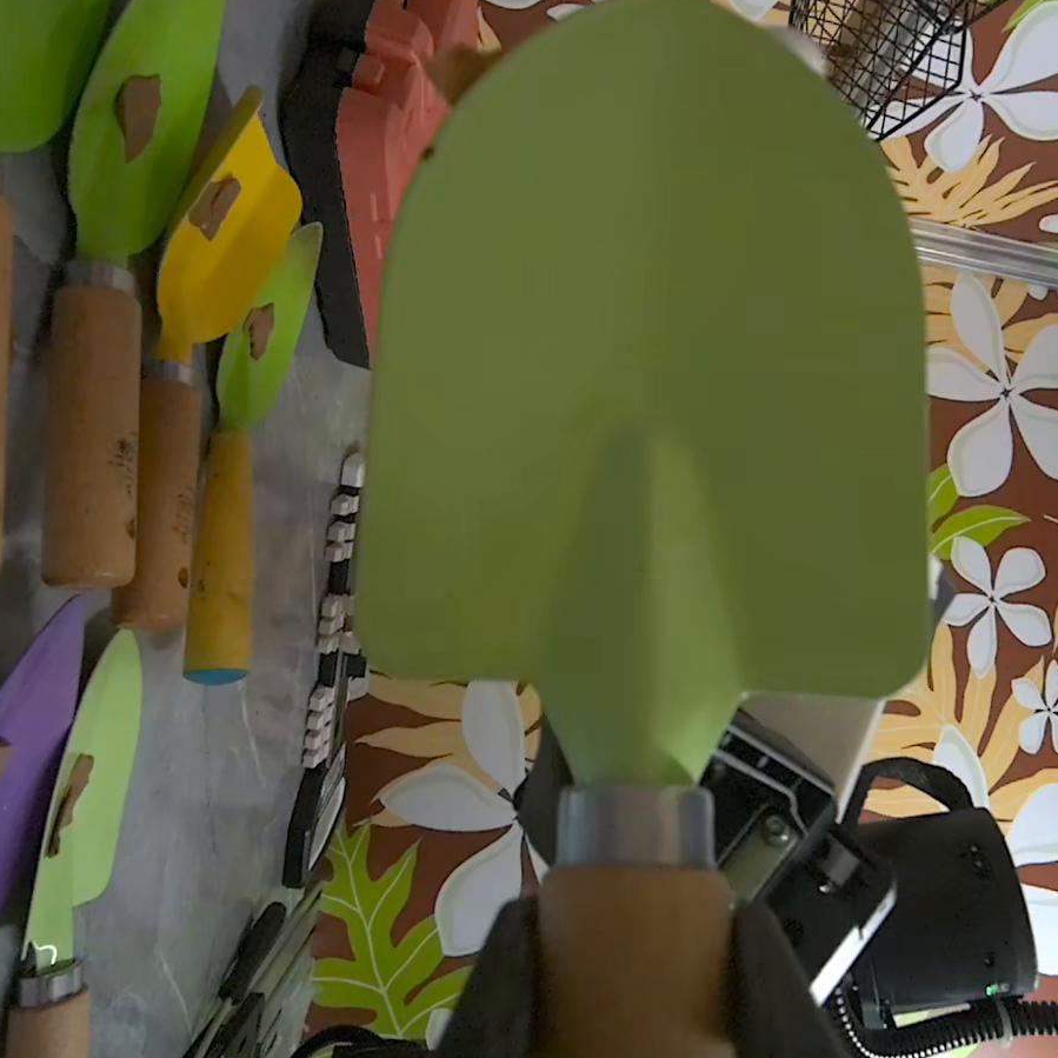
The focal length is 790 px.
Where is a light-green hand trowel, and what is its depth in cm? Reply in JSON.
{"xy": [645, 510], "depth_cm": 9.7}
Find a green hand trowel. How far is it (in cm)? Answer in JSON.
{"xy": [142, 104], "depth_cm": 25.2}
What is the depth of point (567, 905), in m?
0.081
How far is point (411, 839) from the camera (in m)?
0.786
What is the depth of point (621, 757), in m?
0.090
